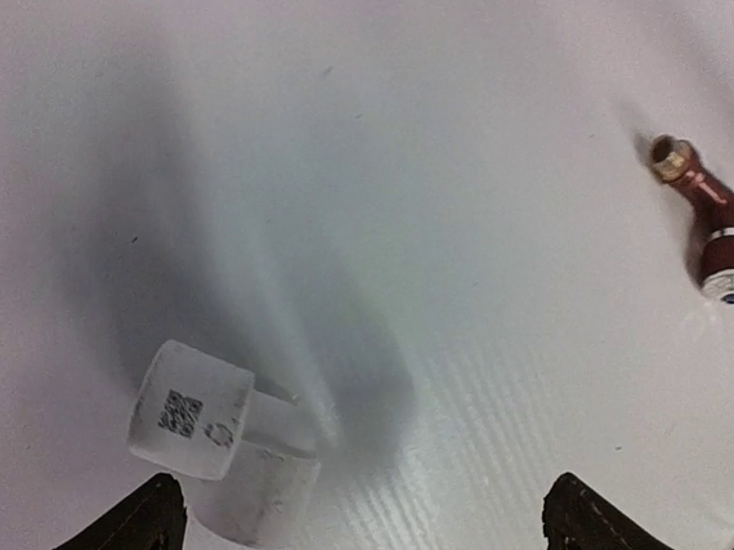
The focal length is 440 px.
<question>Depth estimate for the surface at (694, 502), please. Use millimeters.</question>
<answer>approx. 192mm</answer>
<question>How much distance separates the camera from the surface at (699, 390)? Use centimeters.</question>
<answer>approx. 20.0cm</answer>
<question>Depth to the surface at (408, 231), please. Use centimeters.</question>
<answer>approx. 16.6cm</answer>
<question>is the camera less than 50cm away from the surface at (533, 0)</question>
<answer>yes</answer>
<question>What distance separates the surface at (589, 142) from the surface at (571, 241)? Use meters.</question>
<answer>approx. 0.057m</answer>
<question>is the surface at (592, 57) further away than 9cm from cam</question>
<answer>yes</answer>
